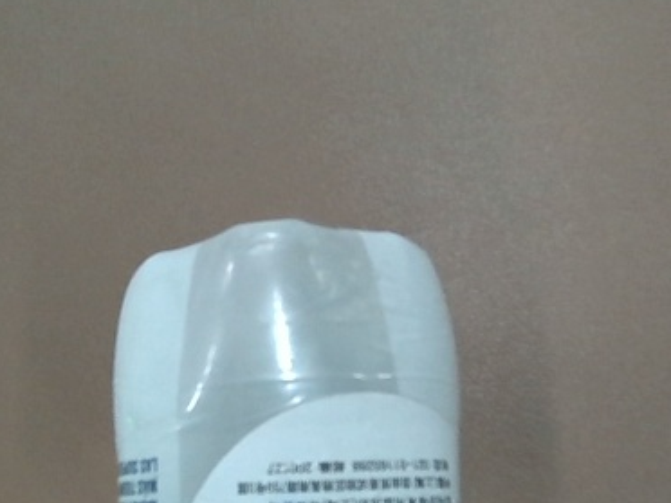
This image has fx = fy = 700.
What distance separates point <520, 204> from the camera, in cm?
Answer:
20.2 centimetres
please estimate depth for point <514, 314>
In cm, please.
Answer:
19.2 centimetres
Check: point <190, 438> nearer than 20 centimetres to camera?
Answer:
yes
Which of these is closer to the viewer: point <184, 114> or point <433, 318>?
Answer:
point <433, 318>
From where this photo was taken, how far away is point <484, 269>, in cm?
Answer:
19.7 centimetres
What distance is point <228, 366> from the camera at, in cm?
Answer:
11.7 centimetres
How far are point <228, 366> and point <484, 269> from each other, in cm?
Answer:
10.1 centimetres
